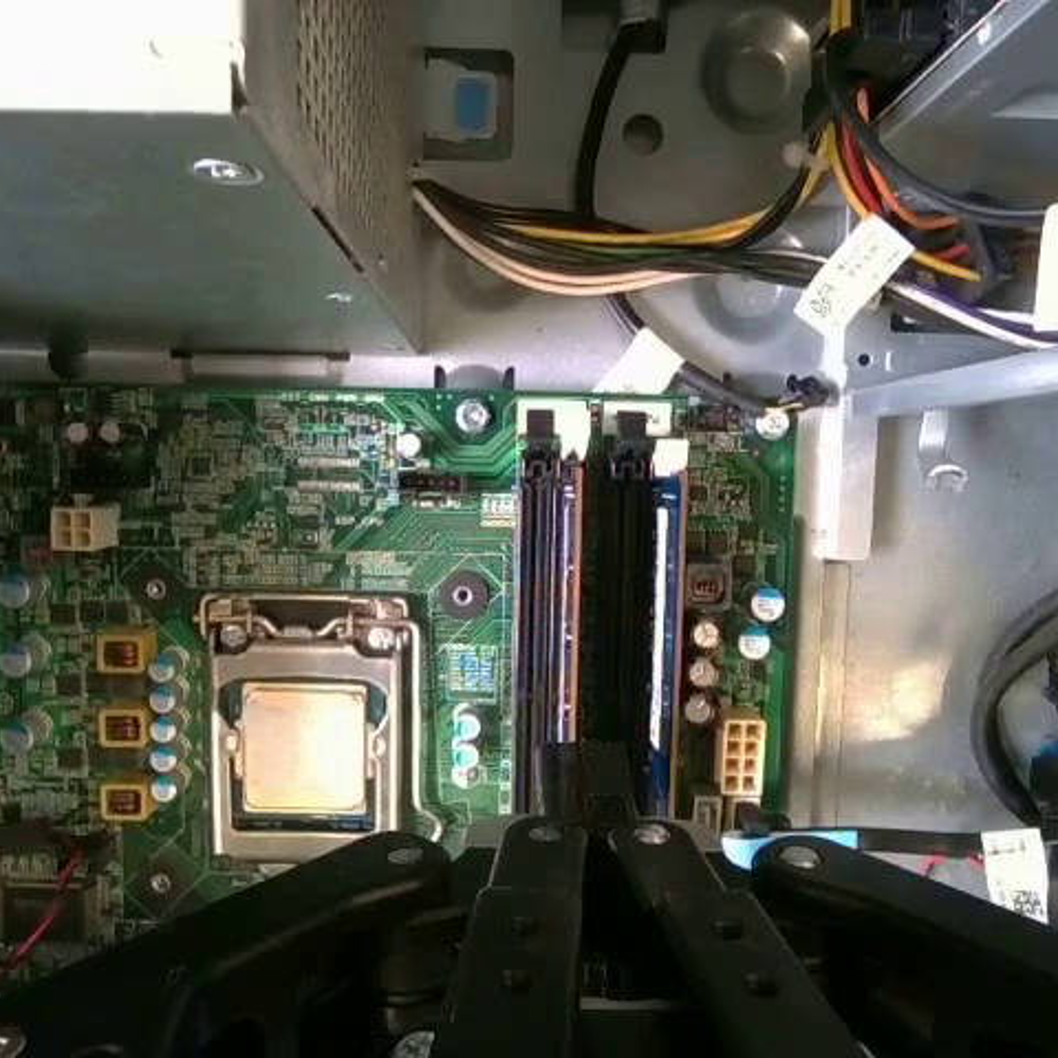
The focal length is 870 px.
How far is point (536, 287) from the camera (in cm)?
20.2
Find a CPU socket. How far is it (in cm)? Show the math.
Pixel: (318, 688)
Endpoints: (210, 729), (417, 729)
Span in the image = 417 − 210 = 207 px
Real span ≈ 5.0 cm
Distance from the camera = focal length × real span / span in the image = 870 × 5.0 / 207 = 21.0 cm
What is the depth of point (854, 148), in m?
0.17
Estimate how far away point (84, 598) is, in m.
0.21
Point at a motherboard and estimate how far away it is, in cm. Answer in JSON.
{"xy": [150, 644], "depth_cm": 21.0}
